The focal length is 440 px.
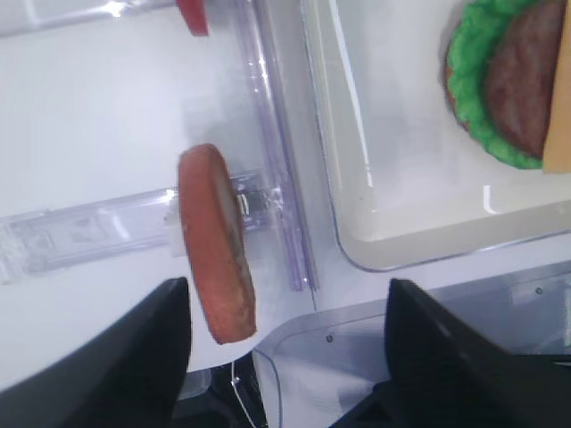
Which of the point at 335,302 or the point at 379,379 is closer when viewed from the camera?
the point at 335,302

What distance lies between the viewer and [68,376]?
0.072 meters

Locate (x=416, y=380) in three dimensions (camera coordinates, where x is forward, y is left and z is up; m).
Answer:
(0.098, -0.029, -0.041)

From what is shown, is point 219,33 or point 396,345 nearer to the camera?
point 396,345

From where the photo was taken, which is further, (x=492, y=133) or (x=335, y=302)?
(x=335, y=302)

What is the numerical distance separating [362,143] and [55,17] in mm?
180

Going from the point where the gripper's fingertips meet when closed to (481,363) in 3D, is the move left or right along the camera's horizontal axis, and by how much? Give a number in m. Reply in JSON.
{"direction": "right", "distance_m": 0.033}

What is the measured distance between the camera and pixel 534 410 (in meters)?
0.061

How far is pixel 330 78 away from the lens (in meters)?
0.250

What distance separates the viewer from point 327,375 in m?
0.320

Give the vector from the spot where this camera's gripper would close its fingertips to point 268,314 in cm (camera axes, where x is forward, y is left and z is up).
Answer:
(17.4, 1.3, -5.3)

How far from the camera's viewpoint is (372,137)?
0.871 ft

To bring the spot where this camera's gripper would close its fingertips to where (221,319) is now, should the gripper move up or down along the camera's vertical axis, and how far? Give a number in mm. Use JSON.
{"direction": "down", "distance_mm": 23}

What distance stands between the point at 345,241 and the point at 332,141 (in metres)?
0.067

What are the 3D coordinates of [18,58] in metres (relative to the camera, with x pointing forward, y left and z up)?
(0.230, 0.140, 0.071)

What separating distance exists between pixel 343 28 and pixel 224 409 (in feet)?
0.893

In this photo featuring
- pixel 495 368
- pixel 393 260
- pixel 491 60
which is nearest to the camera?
pixel 495 368

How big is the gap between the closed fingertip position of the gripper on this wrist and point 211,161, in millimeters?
88

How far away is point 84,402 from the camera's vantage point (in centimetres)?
6.4

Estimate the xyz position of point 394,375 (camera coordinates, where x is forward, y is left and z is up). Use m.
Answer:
(0.112, -0.027, -0.046)

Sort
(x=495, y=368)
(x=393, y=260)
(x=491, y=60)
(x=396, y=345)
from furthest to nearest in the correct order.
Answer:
1. (x=393, y=260)
2. (x=491, y=60)
3. (x=396, y=345)
4. (x=495, y=368)

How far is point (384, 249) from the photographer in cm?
28.8

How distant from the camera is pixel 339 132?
0.260 meters

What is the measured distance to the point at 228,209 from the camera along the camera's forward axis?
19.7cm

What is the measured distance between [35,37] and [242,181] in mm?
132

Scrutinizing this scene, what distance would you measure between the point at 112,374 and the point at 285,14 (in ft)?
0.686
